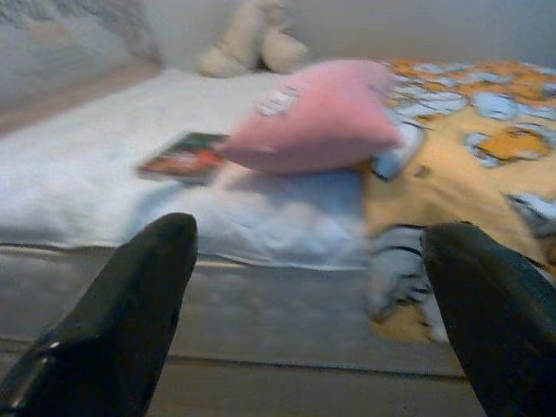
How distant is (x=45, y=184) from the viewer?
64.5 cm

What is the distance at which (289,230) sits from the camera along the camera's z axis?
54.6 cm

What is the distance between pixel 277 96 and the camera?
55.8 centimetres

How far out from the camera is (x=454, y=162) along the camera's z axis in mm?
490

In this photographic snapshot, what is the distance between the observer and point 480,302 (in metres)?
0.074

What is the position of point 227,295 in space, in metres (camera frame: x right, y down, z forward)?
(-0.087, 0.143, 0.596)

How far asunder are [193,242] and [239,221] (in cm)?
45.9

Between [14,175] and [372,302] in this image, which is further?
[14,175]

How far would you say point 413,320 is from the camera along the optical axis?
537mm

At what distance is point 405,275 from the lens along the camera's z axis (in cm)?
51.5

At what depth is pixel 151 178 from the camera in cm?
63.4

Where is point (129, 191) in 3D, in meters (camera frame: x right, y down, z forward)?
(-0.256, -0.032, 0.612)

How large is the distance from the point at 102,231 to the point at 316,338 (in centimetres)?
39.5

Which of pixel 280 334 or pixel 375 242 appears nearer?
pixel 375 242

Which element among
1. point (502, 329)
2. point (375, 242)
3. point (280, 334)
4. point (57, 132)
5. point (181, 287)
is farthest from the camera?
point (57, 132)

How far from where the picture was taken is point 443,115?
828 mm

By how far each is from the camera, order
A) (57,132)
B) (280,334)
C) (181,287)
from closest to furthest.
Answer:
1. (181,287)
2. (280,334)
3. (57,132)

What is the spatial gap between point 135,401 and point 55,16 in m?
1.415

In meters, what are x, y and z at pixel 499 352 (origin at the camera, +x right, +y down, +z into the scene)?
(0.042, 0.027, 0.068)

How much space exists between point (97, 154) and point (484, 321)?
807mm

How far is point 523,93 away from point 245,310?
0.944 metres

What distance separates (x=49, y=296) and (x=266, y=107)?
526mm

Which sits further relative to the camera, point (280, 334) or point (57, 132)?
point (57, 132)
